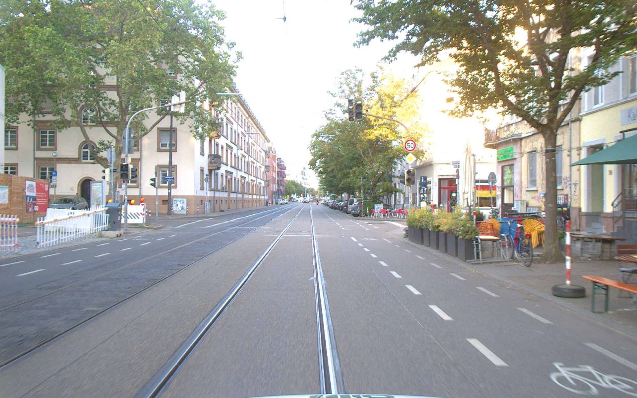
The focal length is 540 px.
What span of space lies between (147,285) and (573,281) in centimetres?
712

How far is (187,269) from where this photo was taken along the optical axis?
417 inches

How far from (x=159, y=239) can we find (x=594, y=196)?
16.4 m

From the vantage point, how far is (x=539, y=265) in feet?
39.8

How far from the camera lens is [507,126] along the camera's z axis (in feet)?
95.5

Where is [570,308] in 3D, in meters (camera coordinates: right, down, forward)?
(3.48, 1.52, 7.57)

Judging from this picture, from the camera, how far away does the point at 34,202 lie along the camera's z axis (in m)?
31.2

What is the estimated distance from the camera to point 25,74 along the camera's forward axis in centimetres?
3655

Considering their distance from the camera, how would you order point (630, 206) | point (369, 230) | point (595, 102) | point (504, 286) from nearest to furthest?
1. point (504, 286)
2. point (630, 206)
3. point (595, 102)
4. point (369, 230)

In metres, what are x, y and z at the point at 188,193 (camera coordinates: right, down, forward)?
(-12.19, -0.21, 48.43)

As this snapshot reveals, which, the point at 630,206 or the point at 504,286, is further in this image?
the point at 630,206

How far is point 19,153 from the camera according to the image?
1894 inches

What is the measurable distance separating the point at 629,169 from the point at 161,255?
15.9 meters

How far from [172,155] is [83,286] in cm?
3760

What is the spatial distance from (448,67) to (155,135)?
39166mm

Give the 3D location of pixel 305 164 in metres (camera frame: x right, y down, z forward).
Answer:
(-2.42, -3.83, 69.56)

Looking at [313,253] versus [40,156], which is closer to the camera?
[313,253]

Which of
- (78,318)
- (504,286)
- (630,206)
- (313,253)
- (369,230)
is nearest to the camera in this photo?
(78,318)

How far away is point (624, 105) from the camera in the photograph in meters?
18.5

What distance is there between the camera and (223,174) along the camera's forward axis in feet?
211

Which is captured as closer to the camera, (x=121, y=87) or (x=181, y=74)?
(x=121, y=87)

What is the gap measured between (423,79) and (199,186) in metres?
23.0

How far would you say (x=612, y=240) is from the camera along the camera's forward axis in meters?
16.7
